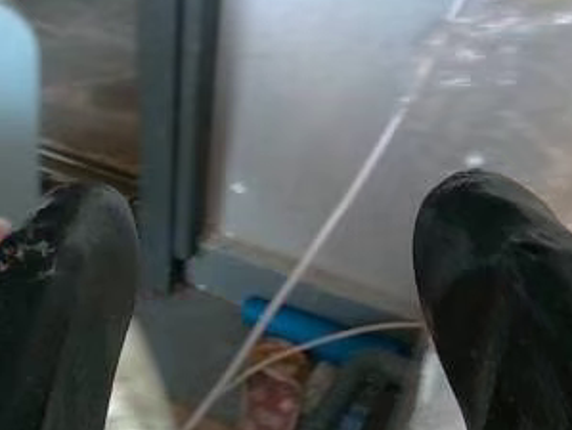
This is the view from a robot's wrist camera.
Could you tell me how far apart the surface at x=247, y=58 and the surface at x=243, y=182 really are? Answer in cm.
It comes to 16.1 centimetres.
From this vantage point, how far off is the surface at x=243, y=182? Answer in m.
About 0.922 metres.
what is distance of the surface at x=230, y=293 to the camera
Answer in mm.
Roughly 1027 millimetres.
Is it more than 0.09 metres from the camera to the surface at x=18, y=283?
No.
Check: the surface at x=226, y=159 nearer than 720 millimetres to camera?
No.
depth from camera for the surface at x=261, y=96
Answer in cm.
85.0 centimetres from the camera.
